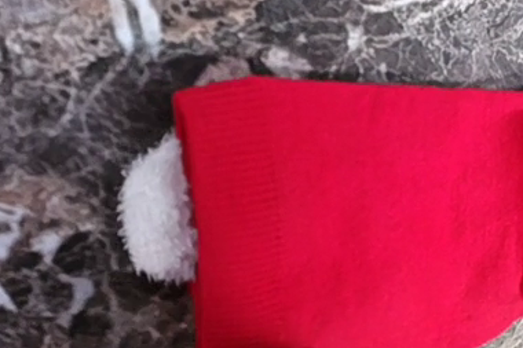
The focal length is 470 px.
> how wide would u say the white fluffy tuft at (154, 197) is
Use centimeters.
Around 1.4 centimeters across.
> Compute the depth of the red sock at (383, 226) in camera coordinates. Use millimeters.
It's about 107 millimeters away.
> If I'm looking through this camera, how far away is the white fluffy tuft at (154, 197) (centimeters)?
Around 9.2 centimeters.
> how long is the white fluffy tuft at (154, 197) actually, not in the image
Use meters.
Maybe 0.026 meters.
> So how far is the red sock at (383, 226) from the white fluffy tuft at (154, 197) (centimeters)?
Around 5.4 centimeters.
